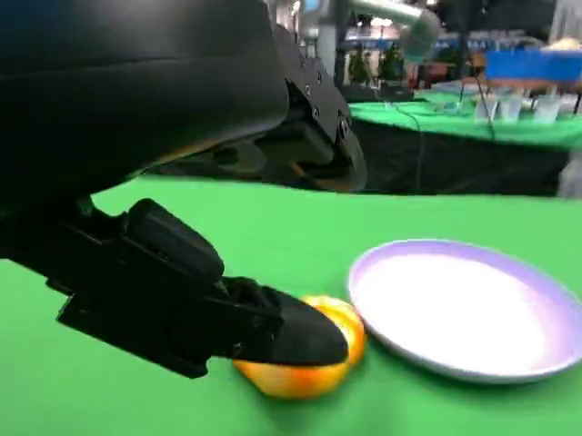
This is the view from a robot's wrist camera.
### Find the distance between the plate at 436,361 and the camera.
25.1 centimeters

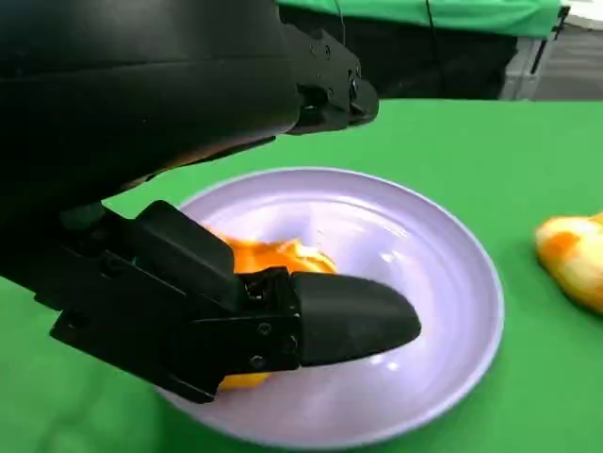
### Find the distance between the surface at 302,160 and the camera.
36.1 centimeters

